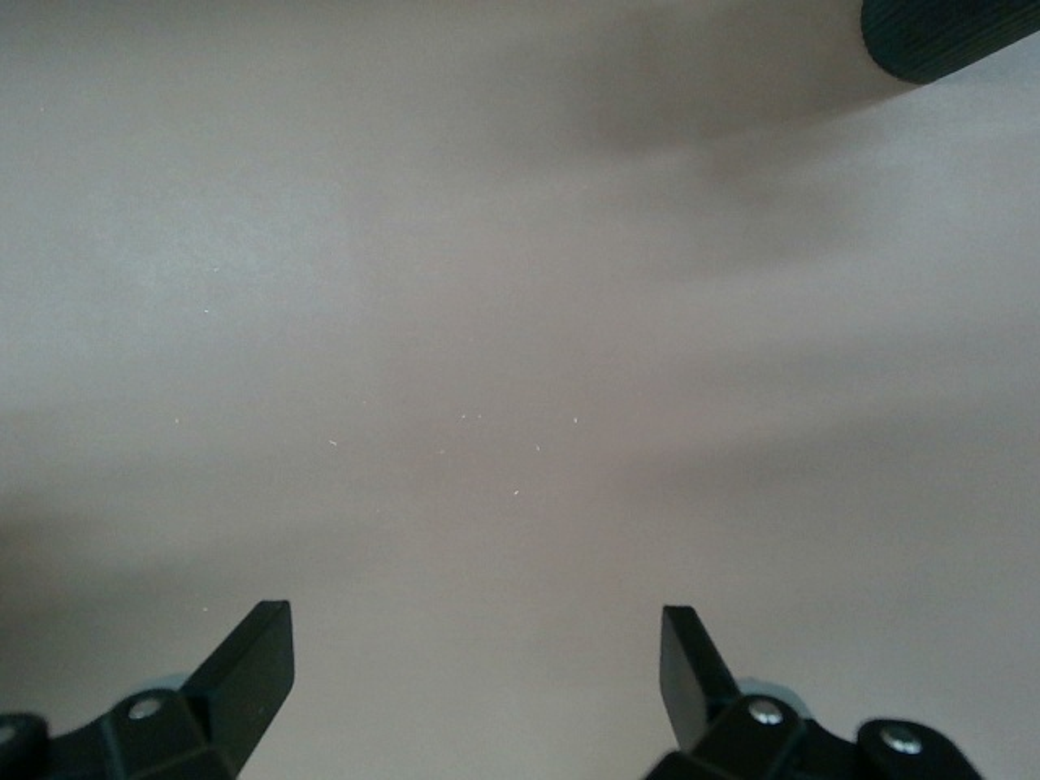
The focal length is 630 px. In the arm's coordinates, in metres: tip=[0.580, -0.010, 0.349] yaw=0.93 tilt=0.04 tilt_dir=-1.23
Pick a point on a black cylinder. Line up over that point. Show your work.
Black cylinder: at (918, 39)
Spot straight below the gripper: (515, 402)
Offset right in the image ≈ 0.258 m
Offset up in the image ≈ 0.243 m
Image right, in the arm's axes = (cos(yaw), sin(yaw)) = (cos(0.93), sin(0.93)) = (0.598, 0.802)
Image up, in the arm's axes = (-sin(yaw), cos(yaw)) = (-0.802, 0.598)
Move = offset right × image right + offset up × image up = 0.258 × (0.598, 0.802) + 0.243 × (-0.802, 0.598) = (-0.041, 0.352) m
Target = tip + move = (0.580, -0.010) + (-0.041, 0.352) = (0.539, 0.342) m
Length of the move = √((-0.041)² + 0.352²) = 0.354 m
Already lined up (within 0.02 m)? 0.354 ≥ 0.02, so no
